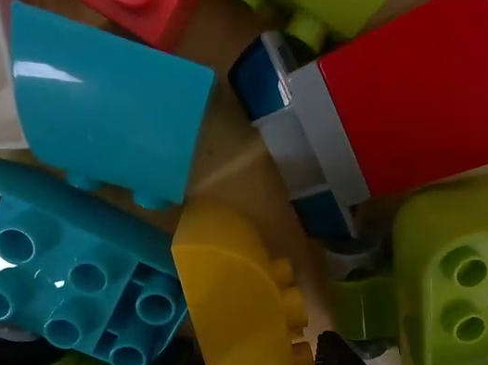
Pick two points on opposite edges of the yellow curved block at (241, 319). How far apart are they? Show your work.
Real span: about 2.5 cm
Edges: (196, 333), (303, 302)
Span in the image = sqrt((303 - 196)^2 + (333 - 302)^2) = 111 px
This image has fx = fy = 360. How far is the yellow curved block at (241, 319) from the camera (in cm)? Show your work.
Distance = focal length * real span / span in the image = 360 * 2.5 / 111 = 8.1 cm
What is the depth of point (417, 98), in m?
0.068
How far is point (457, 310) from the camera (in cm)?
8.9
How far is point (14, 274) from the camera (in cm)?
8.1
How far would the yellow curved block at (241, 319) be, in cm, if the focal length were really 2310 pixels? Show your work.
Distance = focal length * real span / span in the image = 2310 * 2.5 / 111 = 52.0 cm
